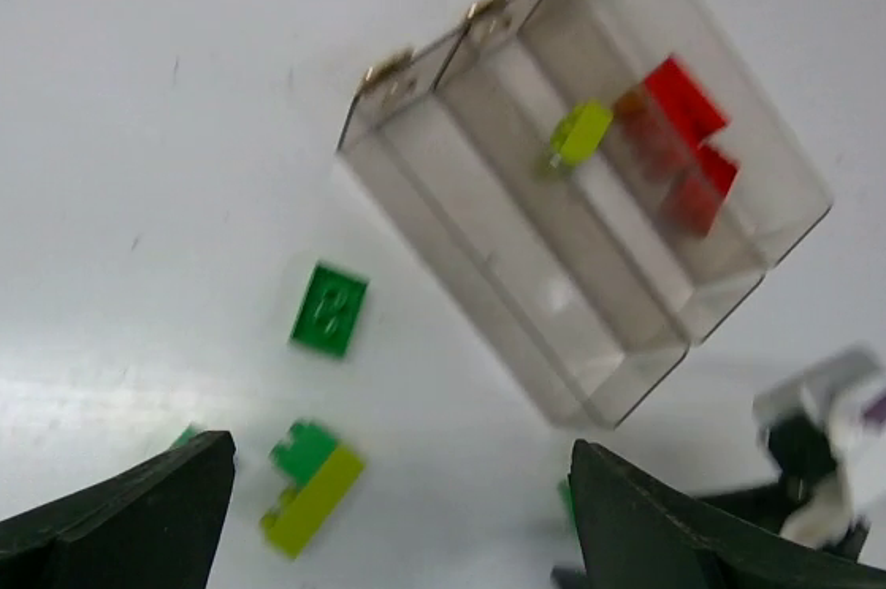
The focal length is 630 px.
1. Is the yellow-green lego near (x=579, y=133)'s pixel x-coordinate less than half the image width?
no
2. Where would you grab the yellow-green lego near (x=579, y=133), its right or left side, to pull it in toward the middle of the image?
left
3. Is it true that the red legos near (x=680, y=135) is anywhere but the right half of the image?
no
